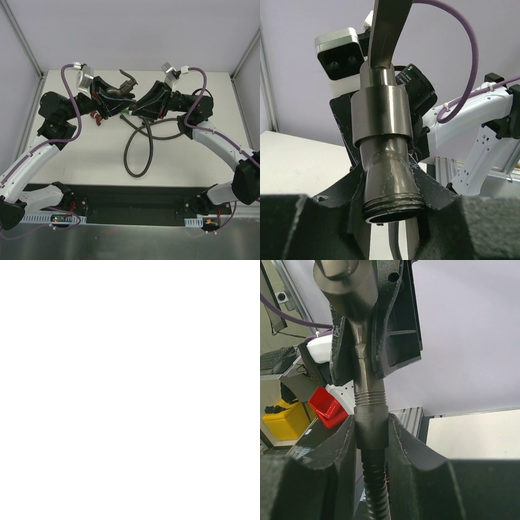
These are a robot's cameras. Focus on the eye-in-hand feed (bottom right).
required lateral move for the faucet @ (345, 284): Left
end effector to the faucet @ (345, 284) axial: 1.9 centimetres
